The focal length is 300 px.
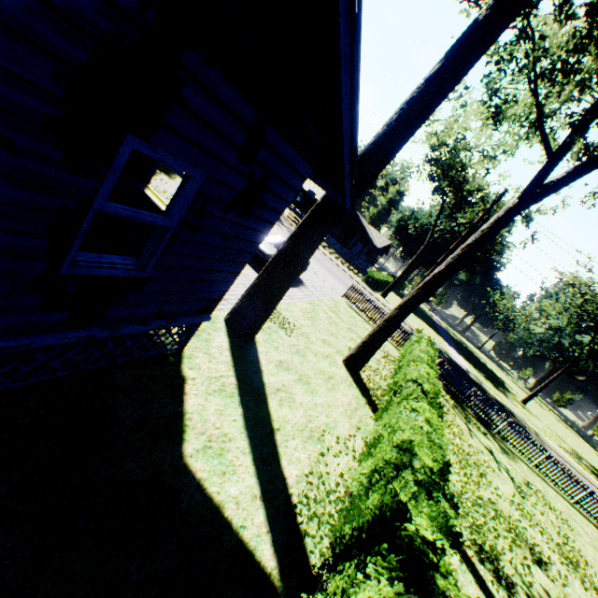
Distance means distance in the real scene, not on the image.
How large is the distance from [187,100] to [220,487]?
5.00 m

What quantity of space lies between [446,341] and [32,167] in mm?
49424

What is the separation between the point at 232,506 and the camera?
173 inches

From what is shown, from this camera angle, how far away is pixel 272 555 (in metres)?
4.20

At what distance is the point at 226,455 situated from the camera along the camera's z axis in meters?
5.01

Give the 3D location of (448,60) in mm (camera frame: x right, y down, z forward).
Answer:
(3127, -5009, 6273)

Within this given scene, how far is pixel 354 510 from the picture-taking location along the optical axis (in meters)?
4.82

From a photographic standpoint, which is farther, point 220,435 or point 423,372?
point 423,372

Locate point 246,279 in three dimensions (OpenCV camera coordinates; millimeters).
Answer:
(-2141, -777, 12125)

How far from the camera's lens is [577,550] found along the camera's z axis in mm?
11570

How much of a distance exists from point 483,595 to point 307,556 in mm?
4746

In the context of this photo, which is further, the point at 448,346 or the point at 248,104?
the point at 448,346

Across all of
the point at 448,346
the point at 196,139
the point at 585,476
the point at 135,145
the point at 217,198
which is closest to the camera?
the point at 135,145

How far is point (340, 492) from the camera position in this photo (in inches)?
236

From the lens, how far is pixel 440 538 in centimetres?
407

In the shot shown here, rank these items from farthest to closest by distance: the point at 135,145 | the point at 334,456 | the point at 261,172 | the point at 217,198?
the point at 334,456 > the point at 261,172 > the point at 217,198 > the point at 135,145

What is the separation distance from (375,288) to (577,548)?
3122cm

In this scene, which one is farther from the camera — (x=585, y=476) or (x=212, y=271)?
(x=585, y=476)

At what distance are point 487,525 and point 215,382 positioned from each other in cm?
905

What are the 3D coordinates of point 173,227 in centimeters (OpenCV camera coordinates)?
(-158, -90, 376)

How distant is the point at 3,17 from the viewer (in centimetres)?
172

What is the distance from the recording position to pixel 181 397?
5375 mm

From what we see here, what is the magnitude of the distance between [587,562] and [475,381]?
19950mm
